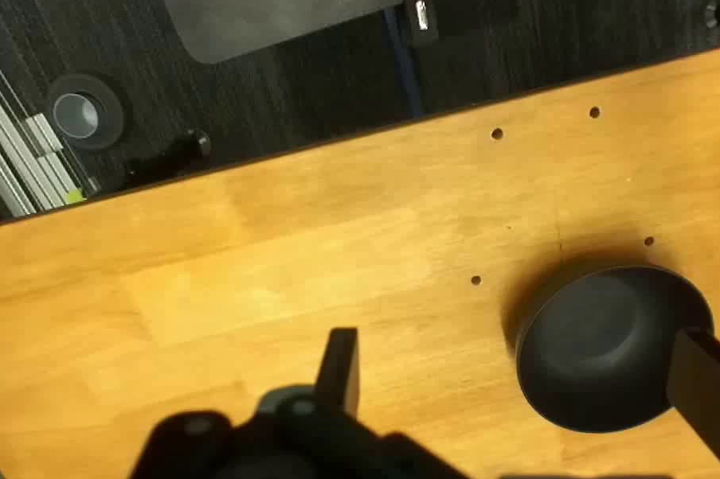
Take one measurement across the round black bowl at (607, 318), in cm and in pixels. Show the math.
Actual span ≈ 15.6 cm
Opposite edges: (614, 267), (614, 430)
Span in the image = 430 − 267 = 163 px
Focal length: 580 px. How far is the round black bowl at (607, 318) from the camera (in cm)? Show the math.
Distance = focal length × actual span / span in the image = 580 × 15.6 / 163 = 55.5 cm
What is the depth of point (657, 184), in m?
0.505
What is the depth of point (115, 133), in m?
1.178
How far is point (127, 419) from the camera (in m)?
0.591
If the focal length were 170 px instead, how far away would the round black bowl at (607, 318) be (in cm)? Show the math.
Distance = focal length × actual span / span in the image = 170 × 15.6 / 163 = 16.3 cm
